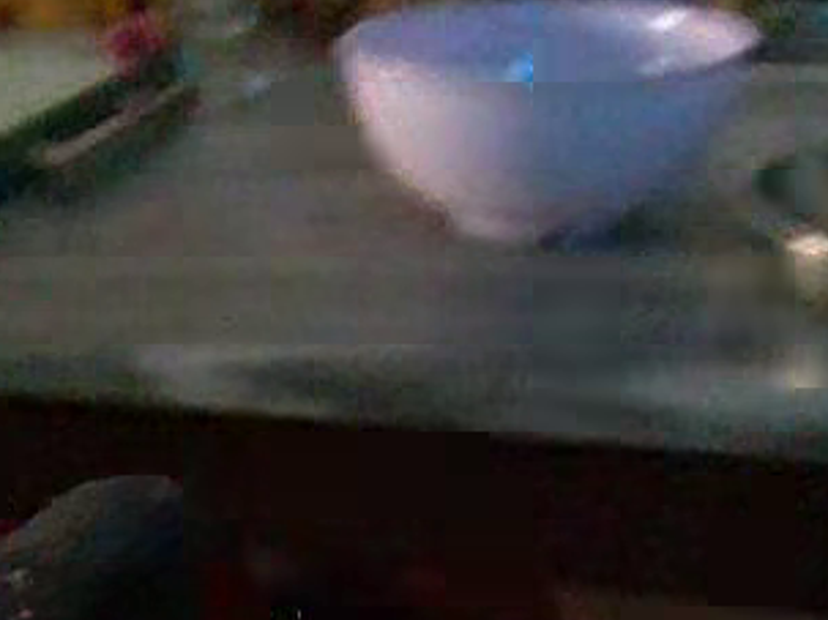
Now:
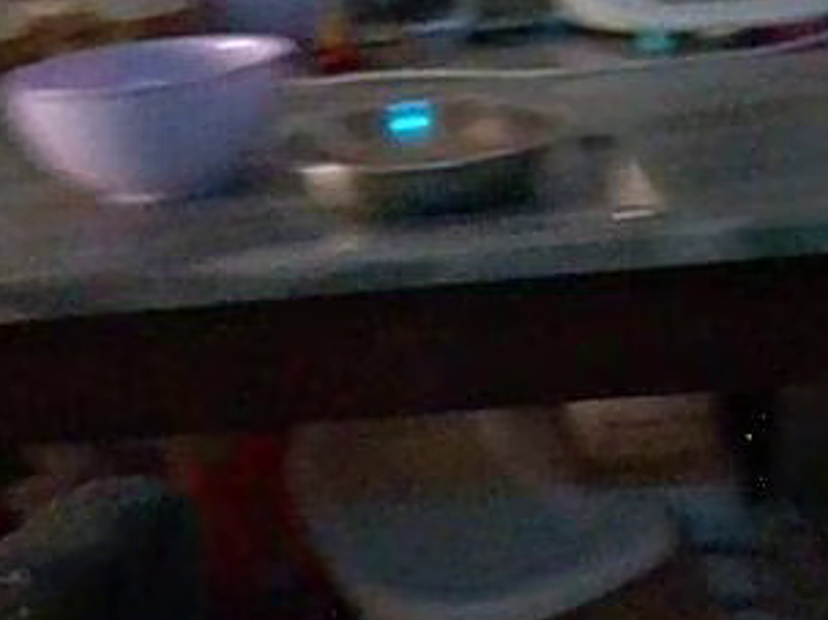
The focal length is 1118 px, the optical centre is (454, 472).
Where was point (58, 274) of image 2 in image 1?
[401, 358]
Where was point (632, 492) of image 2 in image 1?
out of view
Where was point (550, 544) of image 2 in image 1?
out of view
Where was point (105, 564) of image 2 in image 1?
on the gripper
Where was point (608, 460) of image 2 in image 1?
out of view
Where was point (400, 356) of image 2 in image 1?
out of view
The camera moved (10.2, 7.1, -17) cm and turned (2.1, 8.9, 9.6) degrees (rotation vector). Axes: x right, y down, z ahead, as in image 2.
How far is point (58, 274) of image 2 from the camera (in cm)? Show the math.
Match in image 1: (401, 358)
Lens distortion: small
Corrected for the turn = (401, 358) rotated by (-2.1, -8.9, -9.6) degrees = (210, 423)
Parallax in x = 210 - 58 = 152 px
Pixels from centre = 210 - 454 = -244 px
Depth = (focal length * move right - pixels from centre * move ahead) / parallax = (1118 * 10.2 - (-244) * (-17)) / 152 = (11403.6 - 4148) / 152 = 7255.6 / 152 = 47.7 cm
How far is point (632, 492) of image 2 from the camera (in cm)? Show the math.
Match in image 1: out of view, so can't triangulate
Depth ≈ 102.7 cm
